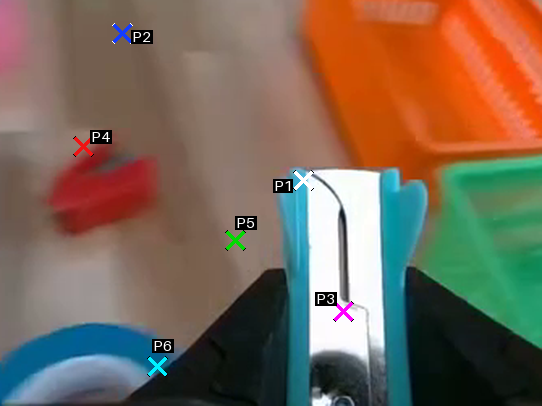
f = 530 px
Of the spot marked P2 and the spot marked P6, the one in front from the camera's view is the spot marked P6.
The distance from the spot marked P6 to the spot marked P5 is 2.7 in.
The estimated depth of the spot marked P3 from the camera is 3.6 in.
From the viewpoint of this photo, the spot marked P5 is 8.1 in away.
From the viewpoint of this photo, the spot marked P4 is 8.5 in away.
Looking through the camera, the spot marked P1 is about 4.1 in away.
